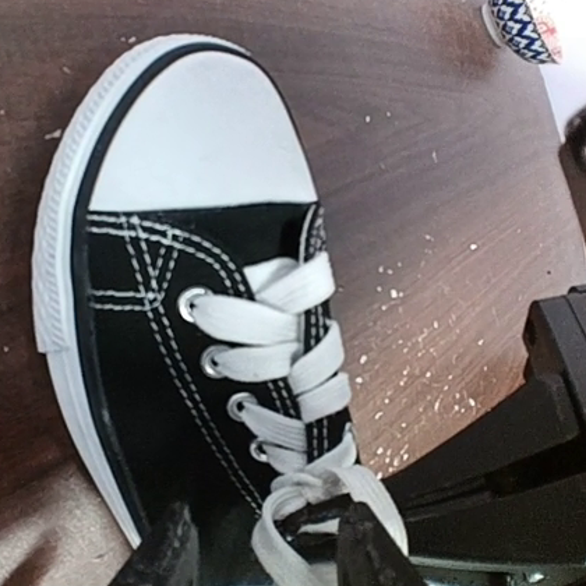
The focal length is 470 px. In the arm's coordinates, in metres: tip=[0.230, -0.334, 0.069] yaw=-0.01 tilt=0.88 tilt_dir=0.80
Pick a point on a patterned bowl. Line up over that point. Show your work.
Patterned bowl: pixel (518, 16)
Where the gripper would land: (189, 490)
Error right in the picture ≈ 0.292 m
Error up in the picture ≈ 0.327 m
Picture right, in the arm's axes = (cos(yaw), sin(yaw)) = (cos(-0.01), sin(-0.01)) = (1.000, -0.010)
Picture up, in the arm's axes = (-sin(yaw), cos(yaw)) = (0.010, 1.000)
Move = error right · picture right + error up · picture up = 0.292 · (1.000, -0.010) + 0.327 · (0.010, 1.000) = (0.295, 0.324) m
Target = tip + move = (0.230, -0.334) + (0.295, 0.324) = (0.525, -0.010) m
Distance to move = √(0.295² + 0.324²) = 0.438 m
Lined up before moving (within 0.02 m)? 0.438 ≥ 0.02, so no
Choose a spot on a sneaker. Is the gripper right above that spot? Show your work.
Sneaker: pixel (189, 336)
Where the gripper would land: (189, 490)
Error right in the picture ≈ -0.004 m
Error up in the picture ≈ 0.042 m
Picture right, in the arm's axes = (cos(yaw), sin(yaw)) = (cos(-0.01), sin(-0.01)) = (1.000, -0.010)
Picture up, in the arm's axes = (-sin(yaw), cos(yaw)) = (0.010, 1.000)
Move = error right · picture right + error up · picture up = -0.004 · (1.000, -0.010) + 0.042 · (0.010, 1.000) = (-0.004, 0.042) m
Target = tip + move = (0.230, -0.334) + (-0.004, 0.042) = (0.226, -0.292) m
Distance to move = √((-0.004)² + 0.042²) = 0.042 m
Lined up (within 0.02 m)? 0.042 ≥ 0.02, so no
